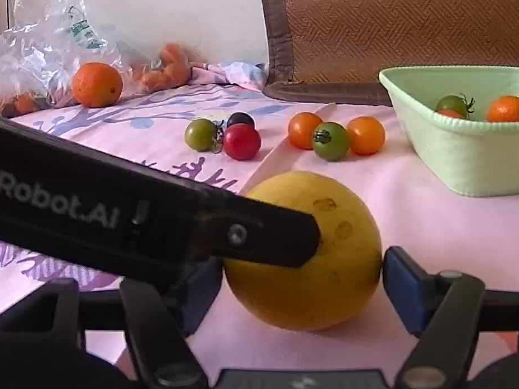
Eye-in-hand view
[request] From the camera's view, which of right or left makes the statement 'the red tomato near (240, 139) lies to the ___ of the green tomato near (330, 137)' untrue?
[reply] right
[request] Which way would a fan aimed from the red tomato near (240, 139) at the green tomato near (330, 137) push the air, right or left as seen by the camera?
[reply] right
